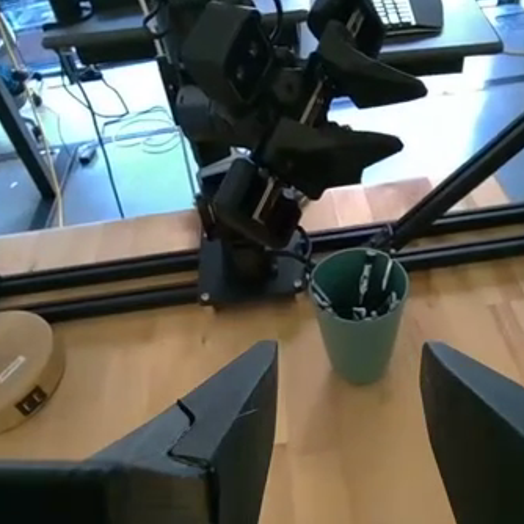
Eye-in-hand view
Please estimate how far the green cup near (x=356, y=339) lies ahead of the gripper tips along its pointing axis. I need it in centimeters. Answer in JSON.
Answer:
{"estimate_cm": 29.9}
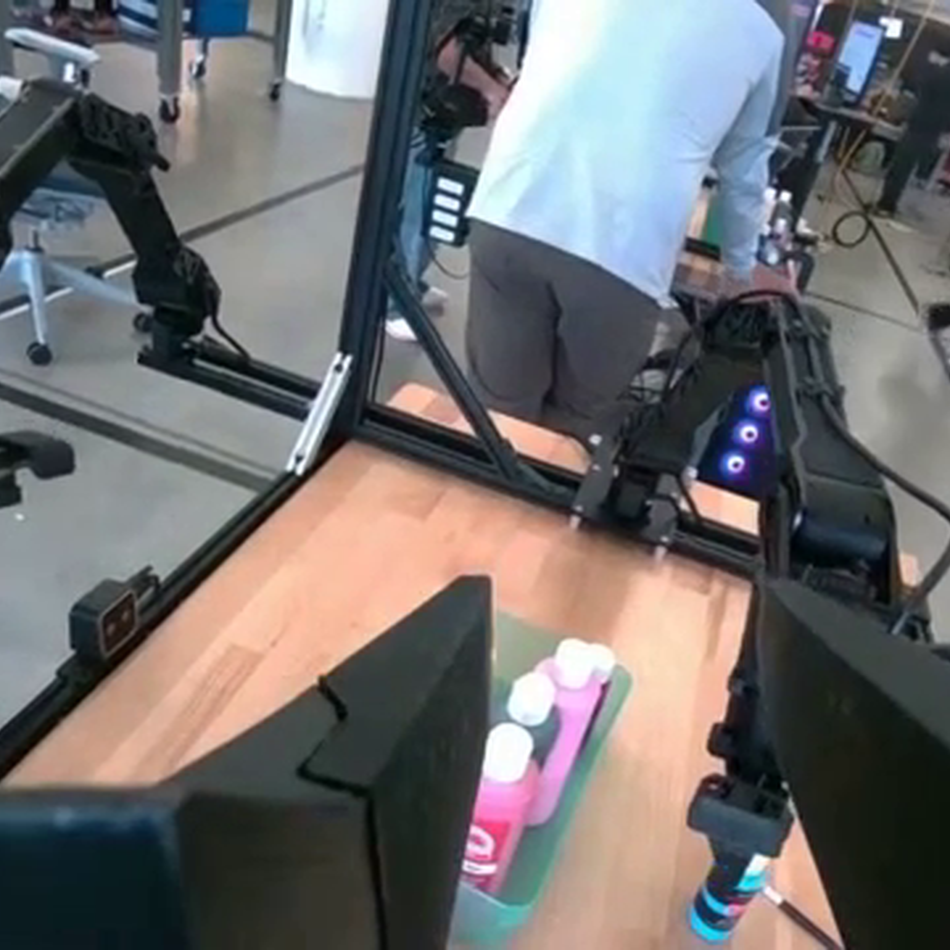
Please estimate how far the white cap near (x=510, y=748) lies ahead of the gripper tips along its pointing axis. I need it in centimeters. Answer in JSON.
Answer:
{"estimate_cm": 32.3}
